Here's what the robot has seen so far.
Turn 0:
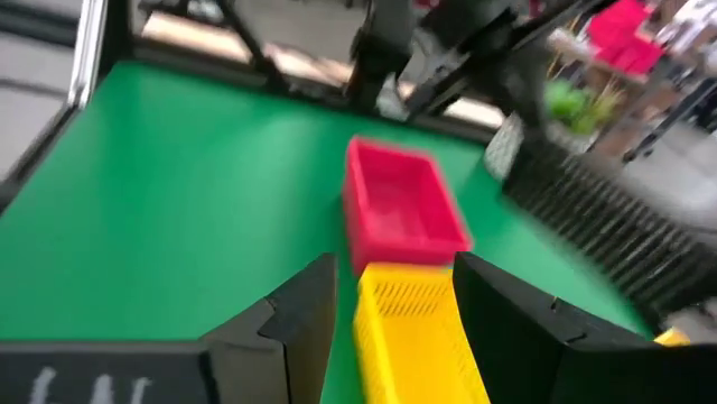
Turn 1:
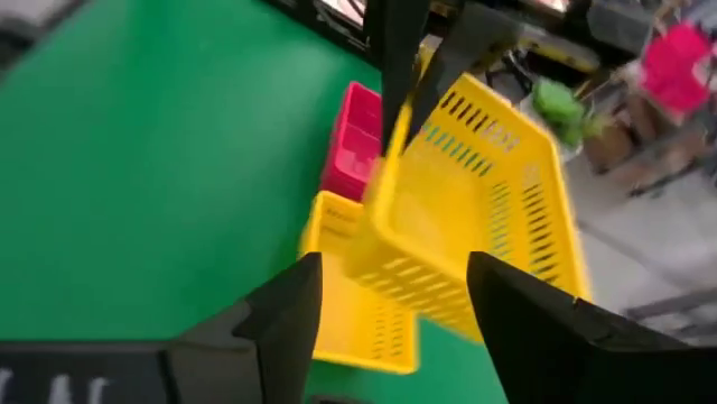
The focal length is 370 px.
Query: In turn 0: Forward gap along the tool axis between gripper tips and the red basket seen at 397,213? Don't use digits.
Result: three hundred eighteen millimetres
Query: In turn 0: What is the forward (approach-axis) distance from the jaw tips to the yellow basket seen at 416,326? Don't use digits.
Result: one hundred eighty-two millimetres
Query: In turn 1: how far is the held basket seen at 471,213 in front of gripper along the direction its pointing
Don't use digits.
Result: one hundred thirty-five millimetres
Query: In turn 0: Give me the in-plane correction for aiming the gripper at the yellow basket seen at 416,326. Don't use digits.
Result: right forty millimetres, then down one hundred seventy millimetres
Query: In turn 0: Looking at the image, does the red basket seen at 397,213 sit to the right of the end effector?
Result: yes
